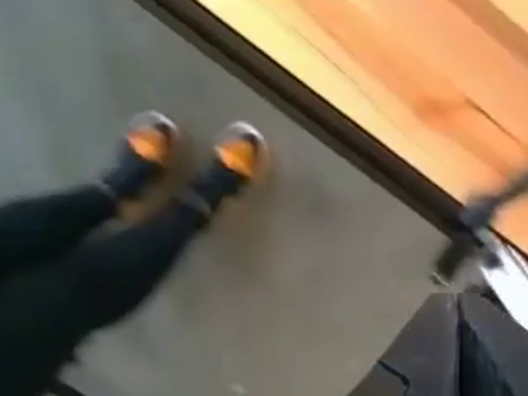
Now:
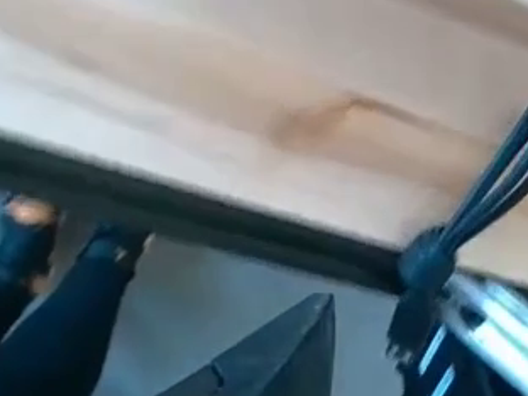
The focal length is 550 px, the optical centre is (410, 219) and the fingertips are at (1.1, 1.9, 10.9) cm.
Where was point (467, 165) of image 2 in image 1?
[521, 164]
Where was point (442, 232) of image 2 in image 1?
[494, 196]
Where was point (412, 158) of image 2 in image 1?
[491, 149]
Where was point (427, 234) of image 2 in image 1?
[483, 200]
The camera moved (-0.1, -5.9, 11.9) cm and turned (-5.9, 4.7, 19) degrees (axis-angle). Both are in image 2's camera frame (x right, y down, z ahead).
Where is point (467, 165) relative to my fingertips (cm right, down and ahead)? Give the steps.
In image 1: (521, 164)
Lens distortion: small
Without the rotation = (521, 164) rotated by (5.9, -4.7, -19) degrees = (444, 82)
Parallax in y = 82 - 165 = -83 px
Pixels from centre = 82 - 219 = -137 px
Depth = (focal length * move down - pixels from centre * move ahead) / parallax = (550 * (-5.9) - (-137) * 11.9) / (-83) = (-3245 - (-1630.3)) / (-83) = -1614.7 / (-83) = 19.5 cm
Right of the camera = (x - centre x) * depth / focal length = (467 - 410) * 19.5 / 550 = 2.0 cm
Down from the camera = (y - centre y) * depth / focal length = (165 - 219) * 19.5 / 550 = -1.9 cm
From the fingertips = (right, down, depth) - fingertips = (2.0, -1.9, 19.5) - (1.1, 1.9, 10.9) = (0.9, -3.8, 8.6) cm
Between the fingers? no
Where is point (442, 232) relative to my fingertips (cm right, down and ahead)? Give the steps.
In image 1: (494, 196)
Lens distortion: small
Without the rotation = (494, 196) rotated by (5.9, -4.7, -19) degrees = (428, 121)
Parallax in y = 121 - 232 = -111 px
Pixels from centre = 121 - 219 = -98 px
Depth = (focal length * move down - pixels from centre * move ahead) / parallax = (550 * (-5.9) - (-98) * 11.9) / (-111) = (-3245 - (-1166.2)) / (-111) = -2078.8 / (-111) = 18.7 cm
Right of the camera = (x - centre x) * depth / focal length = (442 - 410) * 18.7 / 550 = 1.1 cm
Down from the camera = (y - centre y) * depth / focal length = (232 - 219) * 18.7 / 550 = 0.4 cm
From the fingertips = (right, down, depth) - fingertips = (1.1, 0.4, 18.7) - (1.1, 1.9, 10.9) = (0.0, -1.5, 7.8) cm
Between the fingers? no
